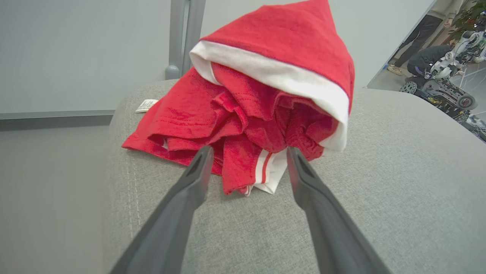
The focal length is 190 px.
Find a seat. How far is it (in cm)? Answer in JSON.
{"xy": [398, 171], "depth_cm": 26.2}
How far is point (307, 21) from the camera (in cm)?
13.4
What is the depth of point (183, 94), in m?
0.179
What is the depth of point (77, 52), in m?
0.420
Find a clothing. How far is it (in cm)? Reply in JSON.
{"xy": [265, 114], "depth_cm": 14.1}
